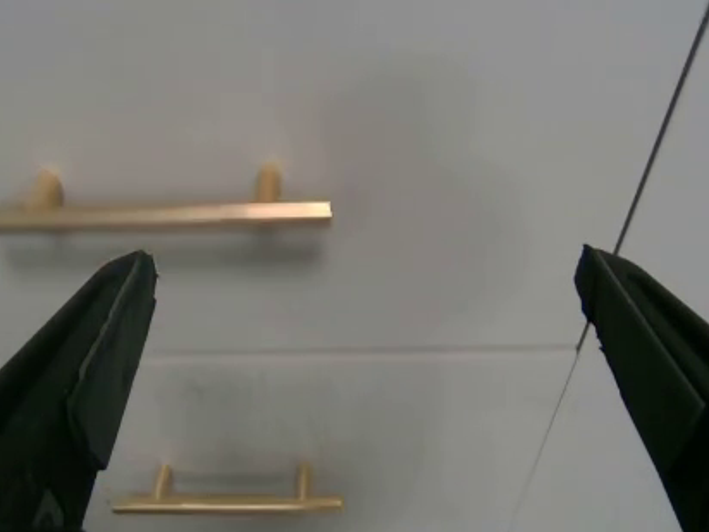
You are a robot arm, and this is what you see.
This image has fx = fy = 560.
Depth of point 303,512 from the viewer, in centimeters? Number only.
36.9
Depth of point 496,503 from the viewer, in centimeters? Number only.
41.5
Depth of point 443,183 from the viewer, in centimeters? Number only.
22.2
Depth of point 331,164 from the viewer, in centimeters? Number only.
21.4
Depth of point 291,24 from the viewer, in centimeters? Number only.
17.8
